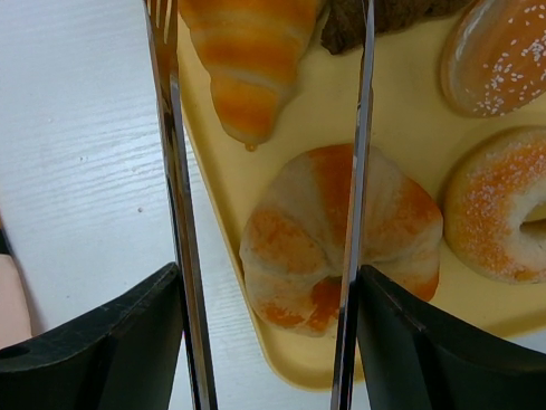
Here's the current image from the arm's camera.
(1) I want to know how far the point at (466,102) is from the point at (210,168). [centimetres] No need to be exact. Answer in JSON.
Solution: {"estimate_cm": 14}
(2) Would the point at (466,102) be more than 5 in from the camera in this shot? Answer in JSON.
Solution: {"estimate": true}
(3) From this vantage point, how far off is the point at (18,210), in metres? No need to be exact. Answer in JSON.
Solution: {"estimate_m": 0.25}
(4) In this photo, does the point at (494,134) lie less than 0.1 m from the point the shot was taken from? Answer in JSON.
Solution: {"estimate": false}
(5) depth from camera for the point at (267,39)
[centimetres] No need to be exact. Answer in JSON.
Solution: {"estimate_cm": 20}
